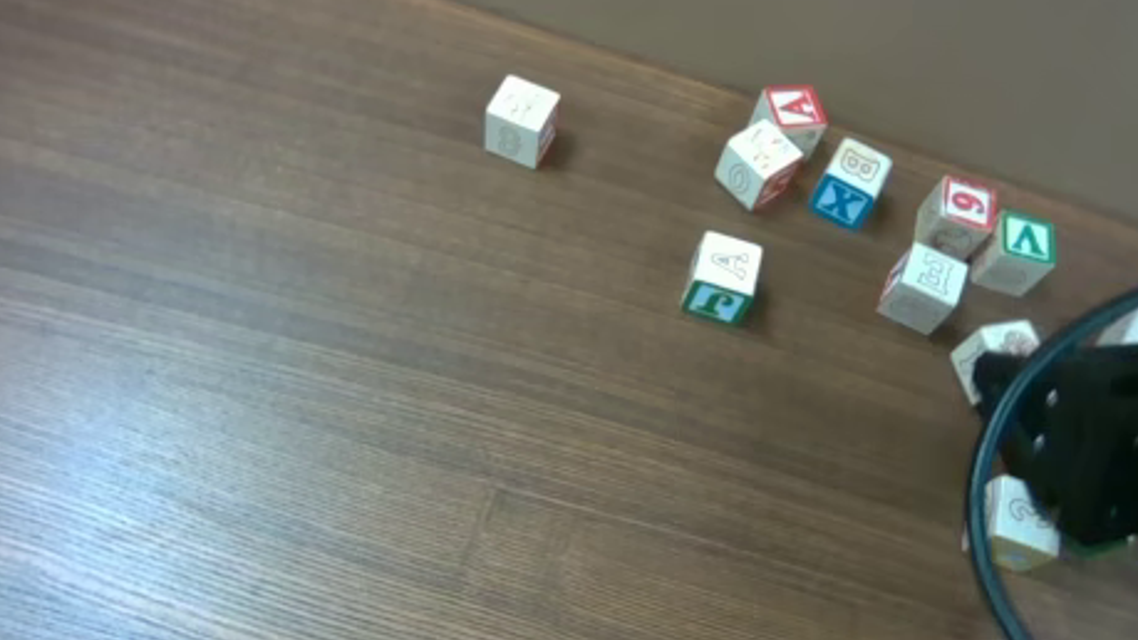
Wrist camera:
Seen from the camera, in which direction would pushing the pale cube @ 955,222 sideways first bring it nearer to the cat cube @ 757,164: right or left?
Left.

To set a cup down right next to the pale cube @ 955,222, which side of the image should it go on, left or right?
Right.

